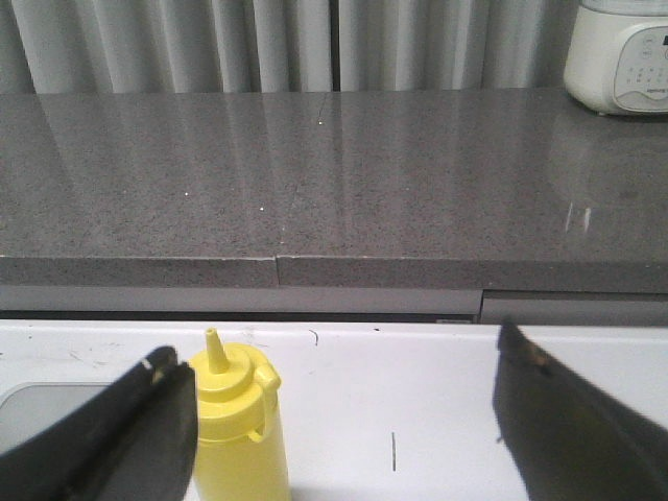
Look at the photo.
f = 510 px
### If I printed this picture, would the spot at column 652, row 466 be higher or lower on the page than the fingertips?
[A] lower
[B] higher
[A]

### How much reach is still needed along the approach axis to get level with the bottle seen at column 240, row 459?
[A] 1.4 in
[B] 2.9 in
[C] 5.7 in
[C]

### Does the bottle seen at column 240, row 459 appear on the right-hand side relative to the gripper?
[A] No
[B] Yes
[A]

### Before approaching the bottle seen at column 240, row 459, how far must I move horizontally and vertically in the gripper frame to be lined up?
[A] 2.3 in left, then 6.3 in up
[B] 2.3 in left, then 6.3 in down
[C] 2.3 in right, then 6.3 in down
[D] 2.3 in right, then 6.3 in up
[B]

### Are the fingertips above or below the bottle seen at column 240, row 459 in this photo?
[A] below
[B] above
[B]

